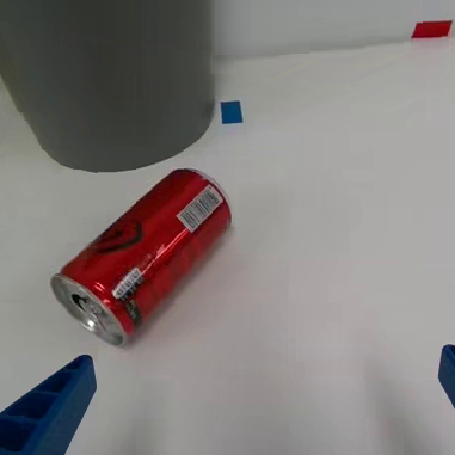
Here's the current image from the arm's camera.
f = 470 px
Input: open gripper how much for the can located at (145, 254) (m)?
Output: about 0.049 meters
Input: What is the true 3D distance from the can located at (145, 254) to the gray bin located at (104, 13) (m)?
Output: about 0.149 meters
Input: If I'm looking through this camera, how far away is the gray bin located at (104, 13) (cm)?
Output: about 27.8 centimeters
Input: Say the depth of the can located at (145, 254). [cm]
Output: about 24.8 centimeters
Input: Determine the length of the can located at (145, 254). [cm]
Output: about 11.1 centimeters
